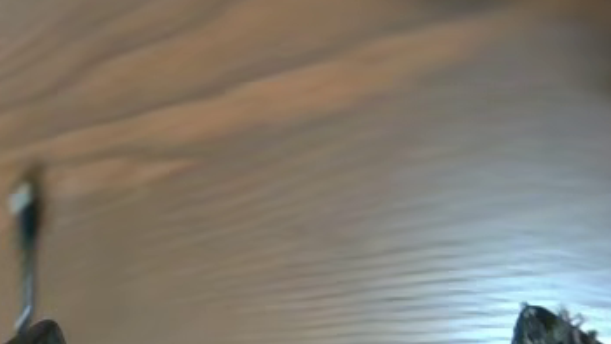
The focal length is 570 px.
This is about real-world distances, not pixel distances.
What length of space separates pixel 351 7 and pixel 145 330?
169 mm

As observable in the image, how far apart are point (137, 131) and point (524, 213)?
0.486 feet

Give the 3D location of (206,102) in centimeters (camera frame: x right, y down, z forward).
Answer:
(-3.6, -2.5, 20.3)

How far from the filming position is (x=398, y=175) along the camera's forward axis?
0.560ft

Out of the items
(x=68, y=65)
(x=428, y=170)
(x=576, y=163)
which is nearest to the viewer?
(x=576, y=163)

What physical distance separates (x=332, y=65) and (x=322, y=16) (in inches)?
0.59

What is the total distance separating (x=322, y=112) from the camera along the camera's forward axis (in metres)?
0.180

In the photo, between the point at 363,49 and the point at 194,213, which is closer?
the point at 363,49

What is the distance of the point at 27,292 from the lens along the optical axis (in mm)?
298

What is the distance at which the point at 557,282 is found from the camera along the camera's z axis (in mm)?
154

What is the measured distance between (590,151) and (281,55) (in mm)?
93

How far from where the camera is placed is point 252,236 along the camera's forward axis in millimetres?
206

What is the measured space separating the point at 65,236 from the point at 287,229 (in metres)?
0.131

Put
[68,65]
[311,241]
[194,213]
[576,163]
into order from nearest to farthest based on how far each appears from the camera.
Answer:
[576,163] < [311,241] < [194,213] < [68,65]

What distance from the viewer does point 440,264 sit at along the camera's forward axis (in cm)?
17.0

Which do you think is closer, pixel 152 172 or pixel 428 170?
pixel 428 170

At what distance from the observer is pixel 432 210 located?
0.167 metres

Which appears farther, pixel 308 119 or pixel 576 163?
pixel 308 119

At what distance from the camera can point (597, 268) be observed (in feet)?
0.485

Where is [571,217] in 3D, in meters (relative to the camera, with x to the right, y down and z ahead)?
(0.068, 0.012, 0.148)

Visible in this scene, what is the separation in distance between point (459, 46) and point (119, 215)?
16.0cm

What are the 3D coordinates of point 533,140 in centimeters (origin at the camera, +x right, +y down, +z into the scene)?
(5.9, -0.8, 14.9)

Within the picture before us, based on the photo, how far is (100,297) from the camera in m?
0.263
